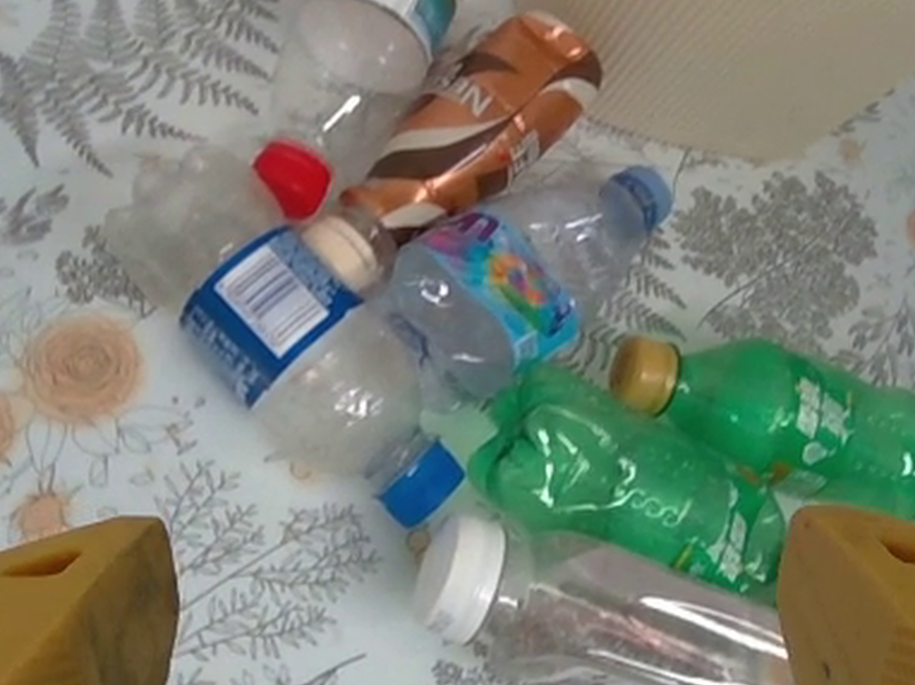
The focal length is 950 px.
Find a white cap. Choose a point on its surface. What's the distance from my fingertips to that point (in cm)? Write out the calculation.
Where the fingertips would meet: at (478, 560), depth ≈ 9.3 cm
White cap: at (456, 580), depth ≈ 30.3 cm
Ahead = object depth − fingertip depth = 30.3 − 9.3 = 21.0 cm
Right of the fingertips ≈ -0.3 cm
Down from the fingertips ≈ 8.5 cm
Total distance = √(ahead² + right² + down²) = √(21.0² + (-0.3)² + 8.5²) = 22.7 cm
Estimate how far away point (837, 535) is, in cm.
8.2
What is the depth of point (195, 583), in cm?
32.1
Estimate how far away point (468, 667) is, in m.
0.340
